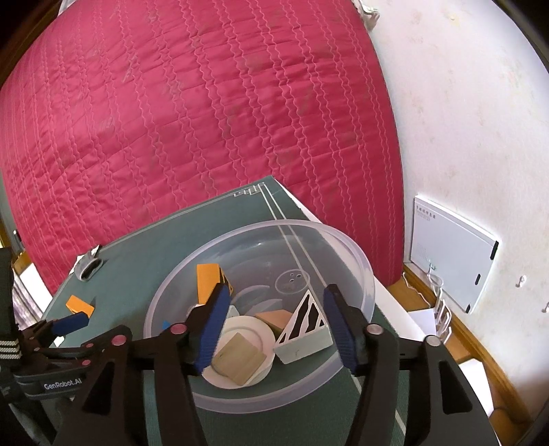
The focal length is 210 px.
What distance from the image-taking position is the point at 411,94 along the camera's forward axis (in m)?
0.48

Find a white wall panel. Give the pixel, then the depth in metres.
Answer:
[449,250], 0.563 metres

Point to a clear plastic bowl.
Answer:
(356, 261)

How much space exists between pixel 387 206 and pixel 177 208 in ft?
2.43

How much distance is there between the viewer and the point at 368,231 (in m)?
0.76

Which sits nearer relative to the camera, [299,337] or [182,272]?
[299,337]

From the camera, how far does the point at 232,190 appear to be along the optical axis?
1.913 feet

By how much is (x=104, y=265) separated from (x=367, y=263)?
0.59 metres

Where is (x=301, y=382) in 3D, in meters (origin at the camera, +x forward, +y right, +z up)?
(0.100, 0.015, -0.087)

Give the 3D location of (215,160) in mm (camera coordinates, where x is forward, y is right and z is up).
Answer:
(560, -169, 204)

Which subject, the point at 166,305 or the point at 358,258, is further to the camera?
the point at 166,305

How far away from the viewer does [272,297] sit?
8.18 inches

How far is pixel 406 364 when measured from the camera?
0.06 m

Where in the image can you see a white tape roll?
(254, 329)

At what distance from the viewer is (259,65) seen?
1.511 feet

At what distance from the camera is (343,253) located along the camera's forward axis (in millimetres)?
222

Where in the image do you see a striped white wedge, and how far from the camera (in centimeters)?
(305, 329), 13.5 centimeters

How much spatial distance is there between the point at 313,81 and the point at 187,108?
14.69 inches

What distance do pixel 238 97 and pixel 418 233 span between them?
0.82 meters

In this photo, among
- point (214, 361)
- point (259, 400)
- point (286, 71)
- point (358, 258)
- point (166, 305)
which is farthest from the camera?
point (286, 71)

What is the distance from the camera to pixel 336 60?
47.9 centimetres
